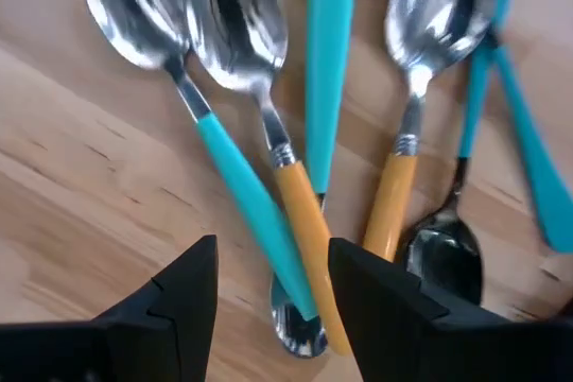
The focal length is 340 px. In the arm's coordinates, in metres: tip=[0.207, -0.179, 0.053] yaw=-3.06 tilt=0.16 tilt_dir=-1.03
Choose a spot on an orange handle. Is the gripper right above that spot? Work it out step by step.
Orange handle: at (308, 222)
Going straight down, the gripper lands at: (281, 211)
Gap right in the picture ≈ 0.011 m
Gap up in the picture ≈ -0.003 m
Picture right, in the arm's axes = (cos(yaw), sin(yaw)) = (cos(-3.06), sin(-3.06)) = (-0.997, -0.082)
Picture up, in the arm's axes = (-sin(yaw), cos(yaw)) = (0.082, -0.997)
Move = gap right × picture right + gap up × picture up = 0.011 × (-0.997, -0.082) + (-0.003) × (0.082, -0.997) = (-0.011, 0.002) m
New position = tip + move = (0.207, -0.179) + (-0.011, 0.002) = (0.196, -0.177) m
Length of the move = √((-0.011)² + 0.002²) = 0.011 m
Lined up (within 0.02 m)? 0.011 < 0.02, so yes
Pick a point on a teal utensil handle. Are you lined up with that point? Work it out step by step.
Teal utensil handle: at (322, 33)
Going straight down, the gripper lands at: (281, 211)
Gap right in the picture ≈ 0.015 m
Gap up in the picture ≈ 0.073 m
Picture right, in the arm's axes = (cos(yaw), sin(yaw)) = (cos(-3.06), sin(-3.06)) = (-0.997, -0.082)
Picture up, in the arm's axes = (-sin(yaw), cos(yaw)) = (0.082, -0.997)
Move = gap right × picture right + gap up × picture up = 0.015 × (-0.997, -0.082) + 0.073 × (0.082, -0.997) = (-0.009, -0.074) m
New position = tip + move = (0.207, -0.179) + (-0.009, -0.074) = (0.198, -0.253) m
Length of the move = √((-0.009)² + (-0.074)²) = 0.075 m
Lined up (within 0.02 m)? 0.075 ≥ 0.02, so no
